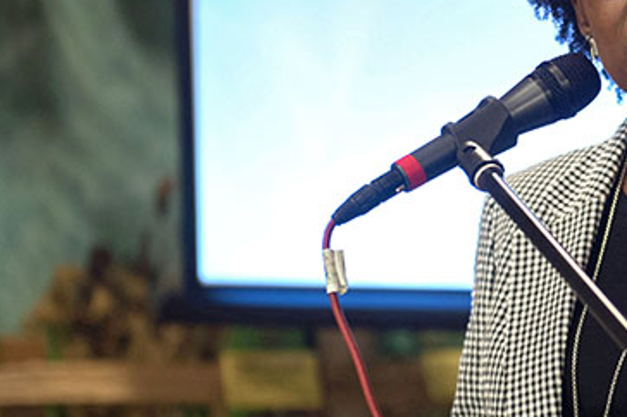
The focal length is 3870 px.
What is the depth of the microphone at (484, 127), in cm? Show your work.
Edges: (332, 214), (600, 78)
Real size parallel to the image plane: about 20.5 cm
Size in the image = sqrt((600 - 332)^2 + (214 - 78)^2) = 301 px
Depth = focal length * real size / size in the image = 3870 * 20.5 / 301 = 263.6 cm
